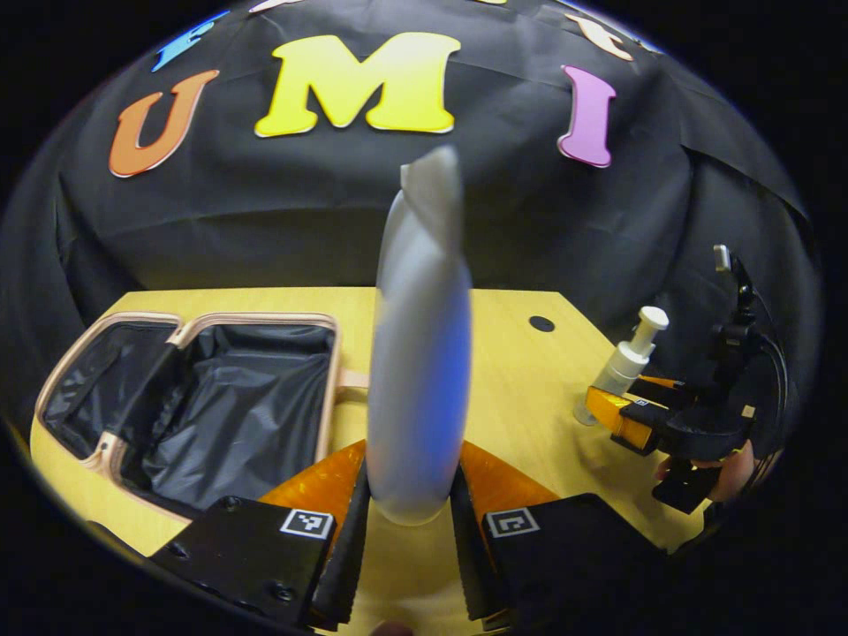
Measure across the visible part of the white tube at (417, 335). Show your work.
True span ~ 2.7 cm
Endpoints: (374, 332), (472, 339)
Span in the image = sqrt((472 - 374)**2 + (339 - 332)**2) = 98 px
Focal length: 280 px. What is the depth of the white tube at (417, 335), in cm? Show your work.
Distance from the camera = focal length * true span / span in the image = 280 * 2.7 / 98 = 7.7 cm
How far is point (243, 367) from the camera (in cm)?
31.3
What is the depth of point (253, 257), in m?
0.468
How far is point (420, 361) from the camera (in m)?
0.073
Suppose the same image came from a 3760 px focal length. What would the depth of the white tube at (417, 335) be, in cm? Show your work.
Distance from the camera = focal length * true span / span in the image = 3760 * 2.7 / 98 = 103.6 cm
